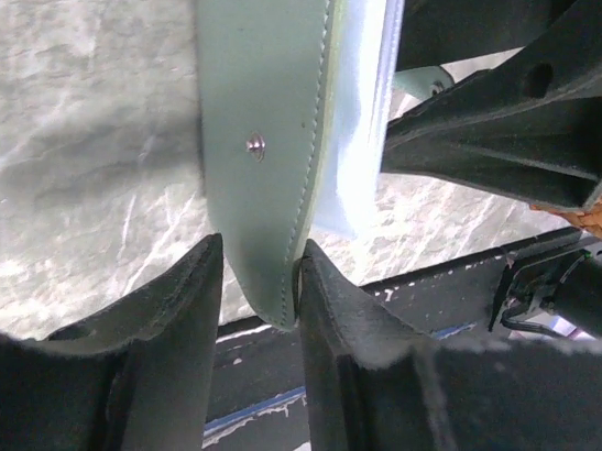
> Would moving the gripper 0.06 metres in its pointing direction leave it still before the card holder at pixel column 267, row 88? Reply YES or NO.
NO.
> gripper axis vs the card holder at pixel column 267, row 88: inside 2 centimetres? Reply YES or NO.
NO.
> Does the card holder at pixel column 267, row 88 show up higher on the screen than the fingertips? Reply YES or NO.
YES.
